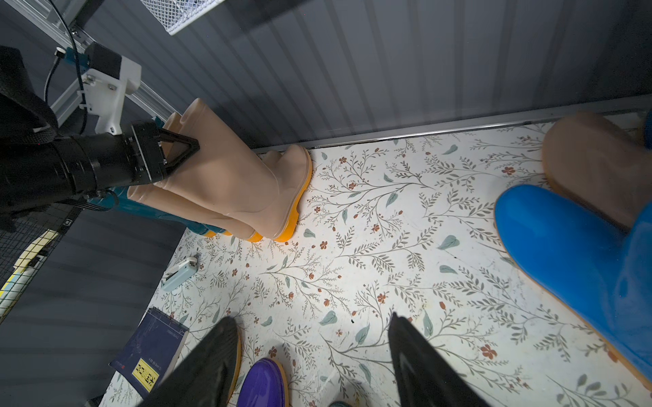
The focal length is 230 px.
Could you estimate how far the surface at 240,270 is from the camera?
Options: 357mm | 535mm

535mm

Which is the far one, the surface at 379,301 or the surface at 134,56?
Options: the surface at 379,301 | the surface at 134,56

the surface at 134,56

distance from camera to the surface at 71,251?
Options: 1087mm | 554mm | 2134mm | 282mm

554mm

